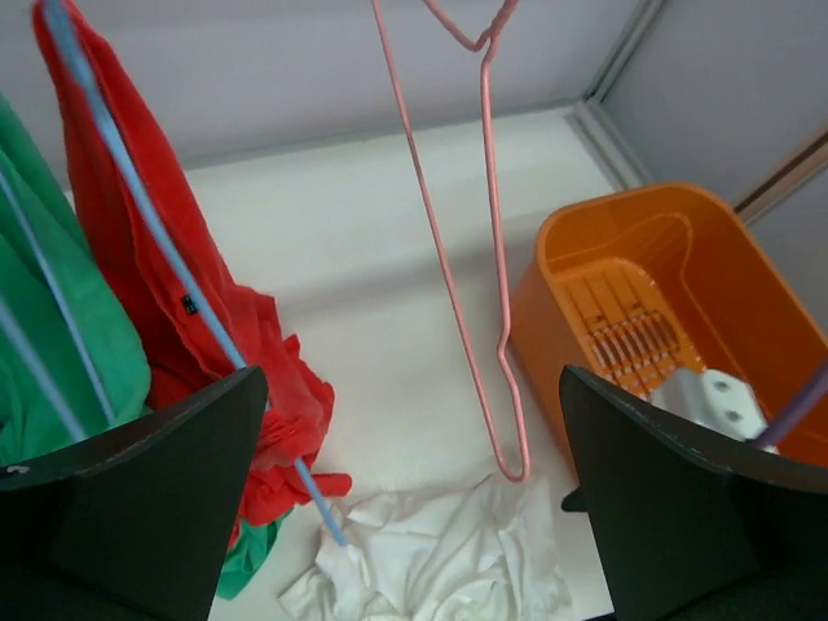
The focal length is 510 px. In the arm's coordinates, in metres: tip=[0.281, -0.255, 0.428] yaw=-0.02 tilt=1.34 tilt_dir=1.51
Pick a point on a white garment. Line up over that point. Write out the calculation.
White garment: pixel (467, 555)
Where the gripper would land: (350, 510)
Error right in the image ≈ 0.124 m
Error up in the image ≈ -0.042 m
Image right, in the arm's axes = (cos(yaw), sin(yaw)) = (cos(-0.02), sin(-0.02)) = (1.000, -0.020)
Image up, in the arm's axes = (-sin(yaw), cos(yaw)) = (0.020, 1.000)
Move = error right * image right + error up * image up = 0.124 * (1.000, -0.020) + (-0.042) * (0.020, 1.000) = (0.123, -0.044) m
Goal = tip + move = (0.281, -0.255) + (0.123, -0.044) = (0.404, -0.299) m
Distance to move = sqrt(0.123^2 + (-0.044)^2) = 0.131 m
Lined up before the move (within 0.02 m)? 0.131 >= 0.02, so no
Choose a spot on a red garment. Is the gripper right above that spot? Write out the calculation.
Red garment: pixel (119, 245)
Where the gripper would land: (350, 510)
Error right in the image ≈ -0.201 m
Error up in the image ≈ 0.175 m
Image right, in the arm's axes = (cos(yaw), sin(yaw)) = (cos(-0.02), sin(-0.02)) = (1.000, -0.020)
Image up, in the arm's axes = (-sin(yaw), cos(yaw)) = (0.020, 1.000)
Move = error right * image right + error up * image up = -0.201 * (1.000, -0.020) + 0.175 * (0.020, 1.000) = (-0.198, 0.179) m
Goal = tip + move = (0.281, -0.255) + (-0.198, 0.179) = (0.083, -0.076) m
Distance to move = sqrt((-0.198)^2 + 0.179^2) = 0.267 m
Lined up (within 0.02 m)? 0.267 >= 0.02, so no
